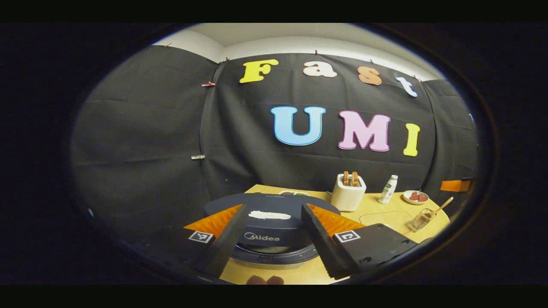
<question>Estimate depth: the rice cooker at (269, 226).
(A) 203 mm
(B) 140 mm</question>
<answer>(B) 140 mm</answer>
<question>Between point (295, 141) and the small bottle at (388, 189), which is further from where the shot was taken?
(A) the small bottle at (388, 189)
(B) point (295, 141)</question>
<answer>(B) point (295, 141)</answer>
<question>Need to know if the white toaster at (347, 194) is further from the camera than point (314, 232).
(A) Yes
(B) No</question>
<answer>(A) Yes</answer>
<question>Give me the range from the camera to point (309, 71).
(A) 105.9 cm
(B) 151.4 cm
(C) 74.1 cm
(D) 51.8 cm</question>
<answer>(C) 74.1 cm</answer>
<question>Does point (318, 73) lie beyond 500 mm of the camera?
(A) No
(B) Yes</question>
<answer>(B) Yes</answer>
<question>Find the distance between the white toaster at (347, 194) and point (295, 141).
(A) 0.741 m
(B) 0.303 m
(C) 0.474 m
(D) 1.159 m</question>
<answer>(C) 0.474 m</answer>
